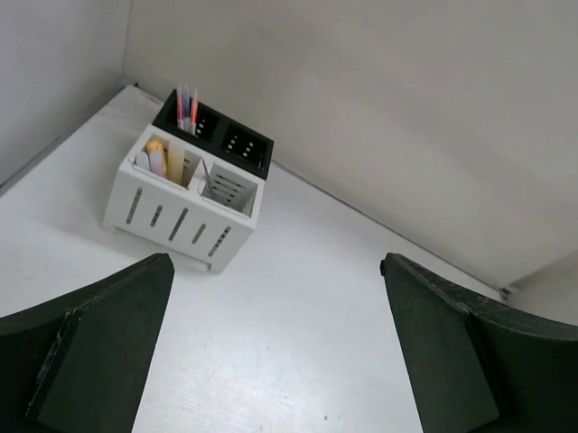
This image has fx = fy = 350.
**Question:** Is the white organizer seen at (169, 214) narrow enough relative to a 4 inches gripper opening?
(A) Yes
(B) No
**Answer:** (B)

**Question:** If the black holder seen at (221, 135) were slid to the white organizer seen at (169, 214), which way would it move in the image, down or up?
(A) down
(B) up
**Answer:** (A)

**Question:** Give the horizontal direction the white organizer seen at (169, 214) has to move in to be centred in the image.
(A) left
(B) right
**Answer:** (B)

